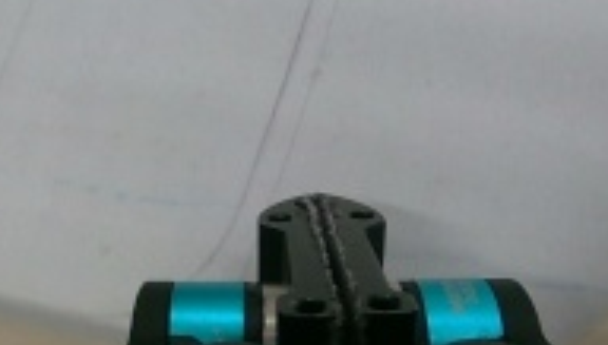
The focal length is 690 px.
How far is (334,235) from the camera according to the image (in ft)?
0.29

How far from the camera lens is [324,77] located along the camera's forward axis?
12.4 cm

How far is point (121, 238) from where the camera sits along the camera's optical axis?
12.4cm

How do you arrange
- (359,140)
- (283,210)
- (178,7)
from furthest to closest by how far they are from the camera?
1. (178,7)
2. (359,140)
3. (283,210)

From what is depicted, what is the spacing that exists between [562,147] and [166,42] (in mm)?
76

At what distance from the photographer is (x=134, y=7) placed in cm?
14.4

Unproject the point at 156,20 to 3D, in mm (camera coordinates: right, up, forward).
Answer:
(-30, 31, 141)

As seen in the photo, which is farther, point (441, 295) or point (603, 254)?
point (603, 254)

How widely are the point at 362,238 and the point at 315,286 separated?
0.01m

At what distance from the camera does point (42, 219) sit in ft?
0.43

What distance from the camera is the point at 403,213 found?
11.1 cm

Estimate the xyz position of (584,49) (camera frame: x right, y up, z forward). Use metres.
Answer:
(0.043, 0.019, 0.113)

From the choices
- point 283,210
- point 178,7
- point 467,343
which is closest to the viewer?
point 467,343

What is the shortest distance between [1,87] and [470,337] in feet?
0.38

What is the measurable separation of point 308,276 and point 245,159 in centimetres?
4.7

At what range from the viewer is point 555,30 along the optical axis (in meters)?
0.12

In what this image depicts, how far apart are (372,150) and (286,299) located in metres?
0.05

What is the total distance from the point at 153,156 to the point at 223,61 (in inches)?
0.88

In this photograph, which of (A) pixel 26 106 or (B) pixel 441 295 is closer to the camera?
(B) pixel 441 295

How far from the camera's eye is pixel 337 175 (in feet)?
0.38

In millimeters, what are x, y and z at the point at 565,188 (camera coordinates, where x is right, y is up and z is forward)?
(38, -3, 105)

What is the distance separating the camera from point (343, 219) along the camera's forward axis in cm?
9.3

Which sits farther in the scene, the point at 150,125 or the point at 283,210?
the point at 150,125
